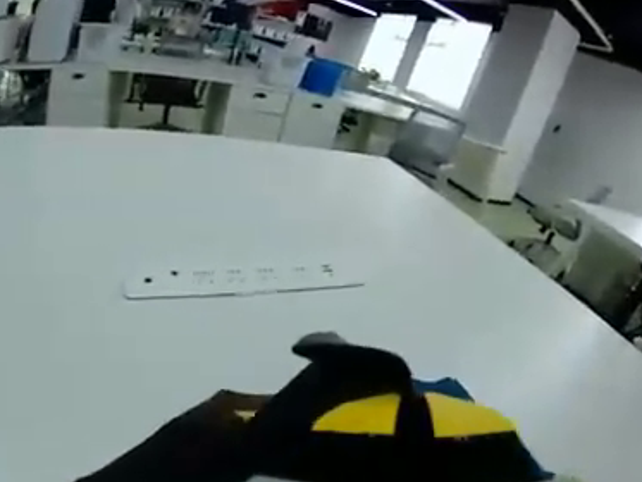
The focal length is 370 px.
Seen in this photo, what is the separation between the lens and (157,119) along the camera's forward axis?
115.31 inches

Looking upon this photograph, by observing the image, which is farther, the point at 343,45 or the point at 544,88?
the point at 343,45

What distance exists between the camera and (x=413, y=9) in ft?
18.459

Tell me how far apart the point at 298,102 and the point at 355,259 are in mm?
1989

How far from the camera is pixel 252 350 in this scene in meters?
0.329

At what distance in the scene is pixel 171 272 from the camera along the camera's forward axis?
1.288ft

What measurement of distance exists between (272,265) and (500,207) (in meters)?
4.210

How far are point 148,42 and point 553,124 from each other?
5321mm

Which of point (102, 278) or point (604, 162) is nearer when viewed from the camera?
point (102, 278)

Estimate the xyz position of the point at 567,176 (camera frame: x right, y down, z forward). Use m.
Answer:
(3.249, -0.899, 3.994)

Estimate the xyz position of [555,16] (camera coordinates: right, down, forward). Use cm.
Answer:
(260.3, -276.8, 304.5)

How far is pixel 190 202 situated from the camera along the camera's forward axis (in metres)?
0.550

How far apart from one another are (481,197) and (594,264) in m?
2.069

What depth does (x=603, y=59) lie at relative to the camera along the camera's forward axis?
133.72 inches

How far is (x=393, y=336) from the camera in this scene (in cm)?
39.2

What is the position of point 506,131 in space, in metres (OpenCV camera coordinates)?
(2.122, -1.311, 3.705)

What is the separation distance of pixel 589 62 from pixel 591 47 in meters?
0.272

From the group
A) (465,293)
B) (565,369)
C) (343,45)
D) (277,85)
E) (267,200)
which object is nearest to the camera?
(565,369)

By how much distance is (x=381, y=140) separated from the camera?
314.4 cm

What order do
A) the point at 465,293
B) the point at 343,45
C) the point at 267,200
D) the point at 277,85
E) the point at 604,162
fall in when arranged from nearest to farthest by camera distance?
the point at 465,293
the point at 267,200
the point at 277,85
the point at 604,162
the point at 343,45

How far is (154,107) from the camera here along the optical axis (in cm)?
283.2

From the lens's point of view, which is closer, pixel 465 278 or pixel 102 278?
pixel 102 278

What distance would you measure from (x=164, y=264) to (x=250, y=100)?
1968 mm
